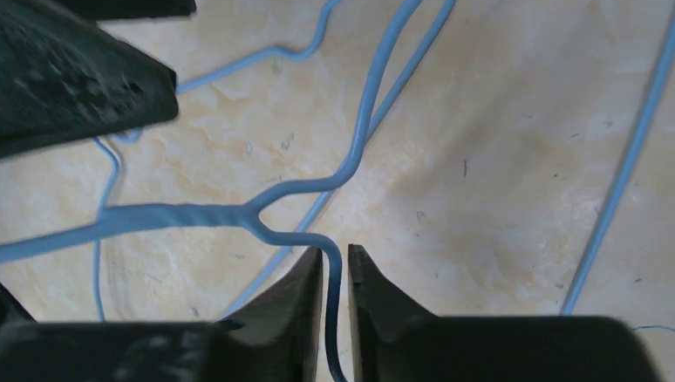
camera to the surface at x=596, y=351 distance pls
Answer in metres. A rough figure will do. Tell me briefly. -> Close to 0.03m.
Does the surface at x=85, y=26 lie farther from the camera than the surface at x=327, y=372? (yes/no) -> no
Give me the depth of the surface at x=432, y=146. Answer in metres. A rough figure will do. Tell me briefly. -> That's 0.17m.
